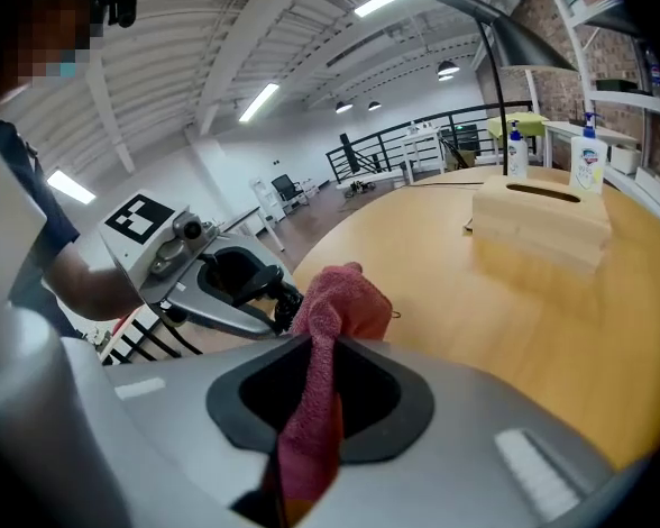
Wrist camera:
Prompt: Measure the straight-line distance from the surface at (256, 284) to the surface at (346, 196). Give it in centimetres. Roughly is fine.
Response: It's about 336 centimetres.

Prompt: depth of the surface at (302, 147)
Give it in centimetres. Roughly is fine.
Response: 399 centimetres.

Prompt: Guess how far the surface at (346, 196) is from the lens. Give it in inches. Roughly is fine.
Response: It's about 125 inches away.

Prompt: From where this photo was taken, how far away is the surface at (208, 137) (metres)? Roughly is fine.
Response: About 2.44 metres.

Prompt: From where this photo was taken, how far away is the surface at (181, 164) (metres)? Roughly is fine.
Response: About 2.29 metres from the camera.

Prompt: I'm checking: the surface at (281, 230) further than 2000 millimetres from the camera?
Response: Yep.

